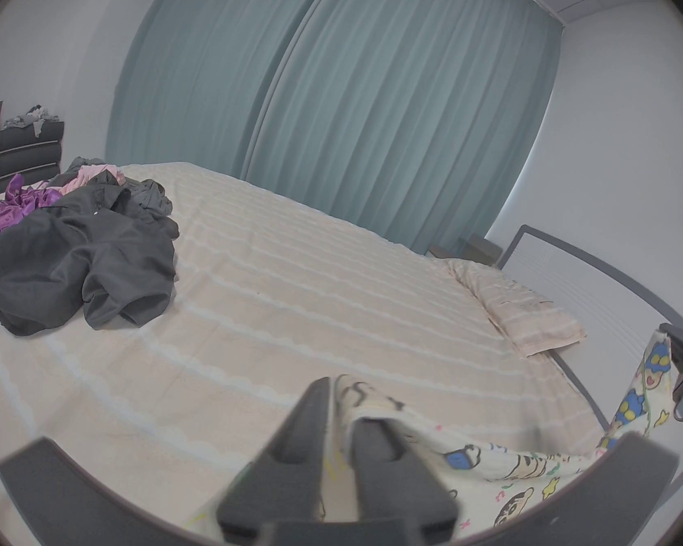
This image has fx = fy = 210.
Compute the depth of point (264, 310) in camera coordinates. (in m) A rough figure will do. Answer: About 0.30 m
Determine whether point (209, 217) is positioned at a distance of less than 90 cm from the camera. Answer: Yes
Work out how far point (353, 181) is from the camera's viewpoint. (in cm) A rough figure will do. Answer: About 125 cm
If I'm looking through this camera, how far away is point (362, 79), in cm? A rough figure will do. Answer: About 97 cm
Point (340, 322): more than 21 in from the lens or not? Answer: No
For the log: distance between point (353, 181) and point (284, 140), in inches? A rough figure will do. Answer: About 20 in
